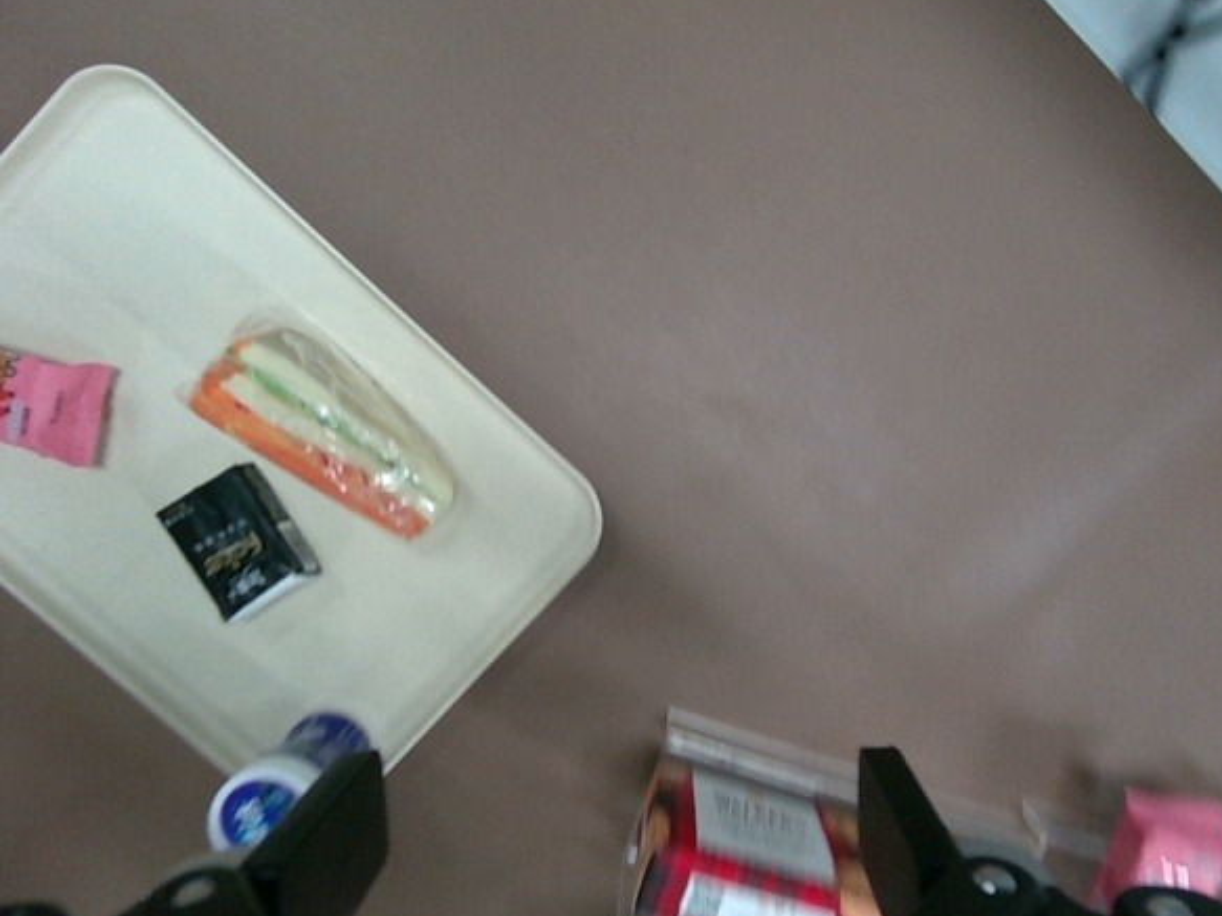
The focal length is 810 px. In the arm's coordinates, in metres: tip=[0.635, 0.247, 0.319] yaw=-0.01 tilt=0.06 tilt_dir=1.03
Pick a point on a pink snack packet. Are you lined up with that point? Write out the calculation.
Pink snack packet: at (53, 403)
Spot straight below the gripper: (650, 527)
Error right in the image ≈ -0.314 m
Error up in the image ≈ 0.077 m
Image right, in the arm's axes = (cos(yaw), sin(yaw)) = (cos(-0.01), sin(-0.01)) = (1.000, -0.010)
Image up, in the arm's axes = (-sin(yaw), cos(yaw)) = (0.010, 1.000)
Move = error right * image right + error up * image up = -0.314 * (1.000, -0.010) + 0.077 * (0.010, 1.000) = (-0.313, 0.080) m
New position = tip + move = (0.635, 0.247) + (-0.313, 0.080) = (0.322, 0.327) m
Length of the move = sqrt((-0.313)^2 + 0.080^2) = 0.323 m
Lined up (within 0.02 m)? 0.323 >= 0.02, so no
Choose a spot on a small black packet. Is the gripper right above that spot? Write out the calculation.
Small black packet: at (231, 525)
Spot straight below the gripper: (650, 527)
Error right in the image ≈ -0.227 m
Error up in the image ≈ 0.010 m
Image right, in the arm's axes = (cos(yaw), sin(yaw)) = (cos(-0.01), sin(-0.01)) = (1.000, -0.010)
Image up, in the arm's axes = (-sin(yaw), cos(yaw)) = (0.010, 1.000)
Move = error right * image right + error up * image up = -0.227 * (1.000, -0.010) + 0.010 * (0.010, 1.000) = (-0.227, 0.012) m
New position = tip + move = (0.635, 0.247) + (-0.227, 0.012) = (0.408, 0.259) m
Length of the move = sqrt((-0.227)^2 + 0.012^2) = 0.227 m
Lined up (within 0.02 m)? 0.227 >= 0.02, so no
